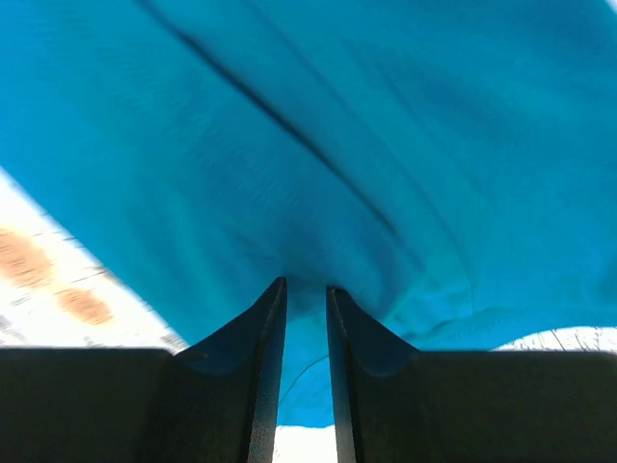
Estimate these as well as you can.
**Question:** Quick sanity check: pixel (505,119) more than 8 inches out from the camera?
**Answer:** no

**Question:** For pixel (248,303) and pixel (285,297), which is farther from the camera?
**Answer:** pixel (248,303)

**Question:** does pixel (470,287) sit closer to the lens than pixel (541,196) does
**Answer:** no

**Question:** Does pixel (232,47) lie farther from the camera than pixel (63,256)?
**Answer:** no

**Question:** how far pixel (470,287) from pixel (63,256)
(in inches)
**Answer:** 7.3 inches

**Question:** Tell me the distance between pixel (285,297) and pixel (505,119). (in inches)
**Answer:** 3.6 inches

